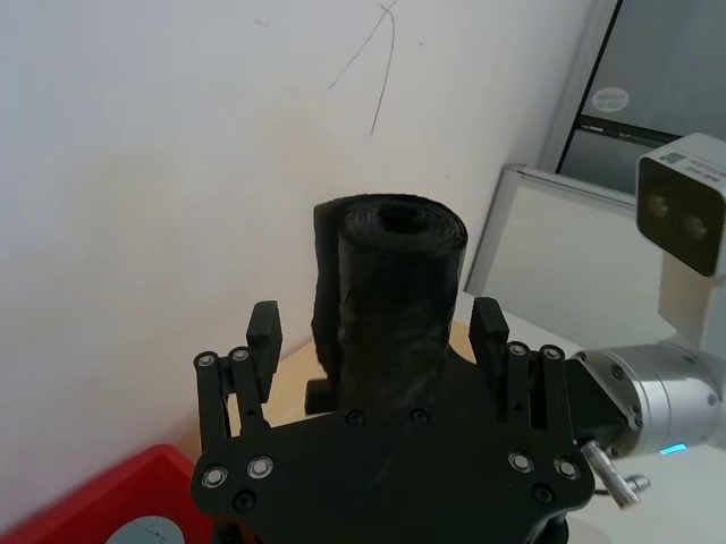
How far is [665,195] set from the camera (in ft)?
0.560

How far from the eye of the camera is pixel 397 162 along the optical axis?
0.498 m

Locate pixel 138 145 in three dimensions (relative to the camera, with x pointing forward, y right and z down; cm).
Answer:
(25.5, -12.8, -7.4)

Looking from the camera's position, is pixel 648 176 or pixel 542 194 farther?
pixel 542 194

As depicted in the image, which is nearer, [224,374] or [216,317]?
[224,374]

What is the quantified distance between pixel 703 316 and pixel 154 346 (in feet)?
1.092

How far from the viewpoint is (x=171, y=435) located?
1.255 feet

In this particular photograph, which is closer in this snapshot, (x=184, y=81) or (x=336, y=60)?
(x=184, y=81)

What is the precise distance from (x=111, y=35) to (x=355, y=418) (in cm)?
22.0

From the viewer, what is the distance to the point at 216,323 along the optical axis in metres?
0.376

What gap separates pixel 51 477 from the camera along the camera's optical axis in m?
0.296

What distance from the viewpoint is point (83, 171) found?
0.237 metres

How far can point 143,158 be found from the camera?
0.261 metres

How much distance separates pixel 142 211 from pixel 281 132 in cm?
12.0

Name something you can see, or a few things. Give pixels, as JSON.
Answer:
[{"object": "roll", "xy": [397, 295]}]

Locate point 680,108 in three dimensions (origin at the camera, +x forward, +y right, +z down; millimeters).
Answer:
(880, 634, -330)

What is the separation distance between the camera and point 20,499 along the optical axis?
0.931 ft

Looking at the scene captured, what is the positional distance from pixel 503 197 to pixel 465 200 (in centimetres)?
16.0
